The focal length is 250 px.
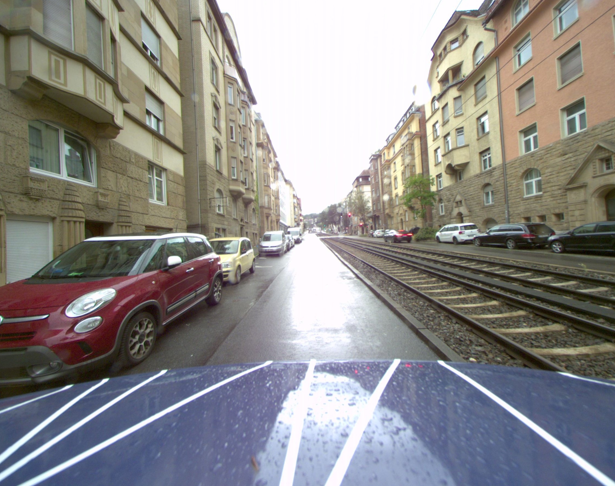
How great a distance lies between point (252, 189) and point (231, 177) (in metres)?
4.77

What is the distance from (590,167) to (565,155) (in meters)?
1.78

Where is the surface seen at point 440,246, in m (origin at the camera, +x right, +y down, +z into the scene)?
(11.03, 0.22, 20.32)

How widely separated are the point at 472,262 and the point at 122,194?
14.1 metres

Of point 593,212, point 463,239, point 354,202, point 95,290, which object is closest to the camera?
point 95,290

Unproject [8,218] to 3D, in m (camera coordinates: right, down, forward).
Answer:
(-6.74, -0.55, 5.75)

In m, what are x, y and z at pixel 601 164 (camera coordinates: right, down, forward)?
(16.34, -4.38, 13.29)

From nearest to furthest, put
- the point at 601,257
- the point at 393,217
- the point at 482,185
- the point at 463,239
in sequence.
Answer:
the point at 601,257 < the point at 463,239 < the point at 482,185 < the point at 393,217

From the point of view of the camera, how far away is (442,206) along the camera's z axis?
31.3 m

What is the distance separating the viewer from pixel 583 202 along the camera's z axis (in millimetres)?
14152

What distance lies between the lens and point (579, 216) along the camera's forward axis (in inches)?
568

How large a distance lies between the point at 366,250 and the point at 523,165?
13.4 m

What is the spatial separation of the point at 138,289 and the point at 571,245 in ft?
52.1

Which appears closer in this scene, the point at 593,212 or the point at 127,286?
the point at 127,286

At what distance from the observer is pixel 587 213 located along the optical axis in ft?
46.1

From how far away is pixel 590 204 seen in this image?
13906 millimetres

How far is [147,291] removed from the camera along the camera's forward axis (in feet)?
11.3

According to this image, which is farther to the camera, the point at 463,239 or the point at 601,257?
the point at 463,239

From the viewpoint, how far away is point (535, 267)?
837cm

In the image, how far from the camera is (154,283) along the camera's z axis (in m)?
3.64

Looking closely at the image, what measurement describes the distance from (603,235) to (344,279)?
10787 millimetres

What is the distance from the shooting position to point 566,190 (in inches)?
586

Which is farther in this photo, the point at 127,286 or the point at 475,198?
the point at 475,198
